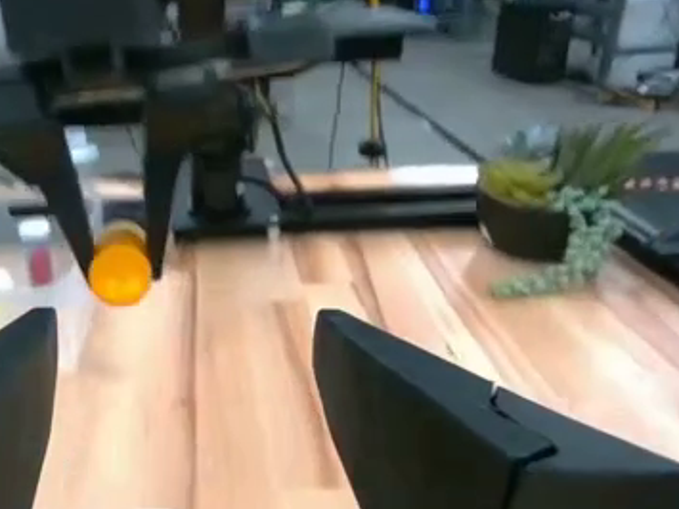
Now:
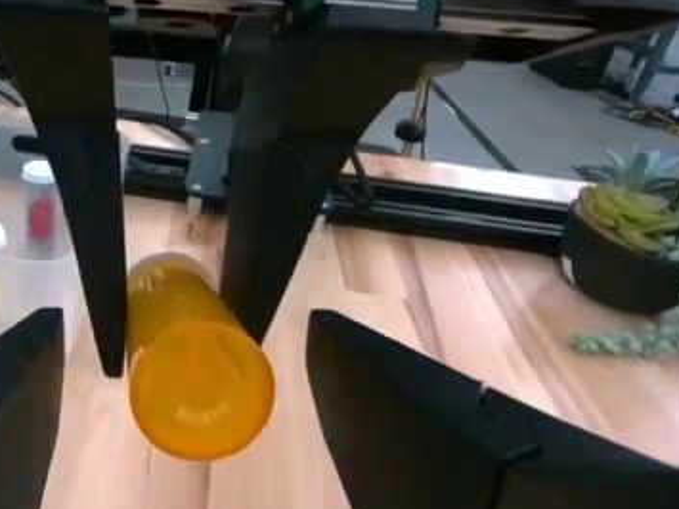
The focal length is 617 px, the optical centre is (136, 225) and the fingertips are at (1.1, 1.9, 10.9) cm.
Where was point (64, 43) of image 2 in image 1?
[35, 139]
